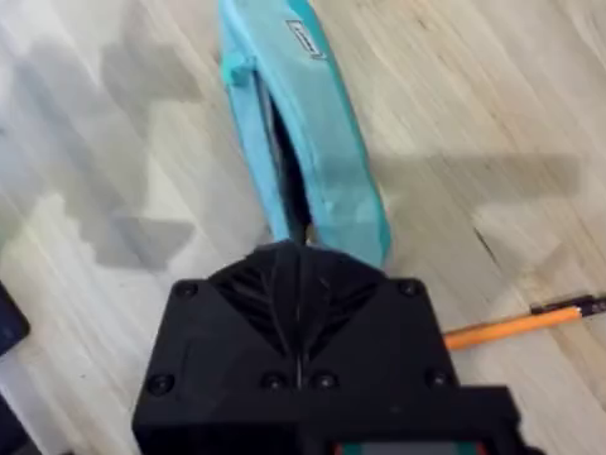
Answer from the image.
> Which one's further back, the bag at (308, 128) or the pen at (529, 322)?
pen
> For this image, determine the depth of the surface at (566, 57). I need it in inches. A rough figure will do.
13
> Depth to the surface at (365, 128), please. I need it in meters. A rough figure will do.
0.36
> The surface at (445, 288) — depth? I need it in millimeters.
367
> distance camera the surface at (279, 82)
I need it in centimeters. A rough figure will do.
28
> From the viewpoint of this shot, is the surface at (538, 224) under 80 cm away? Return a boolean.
true
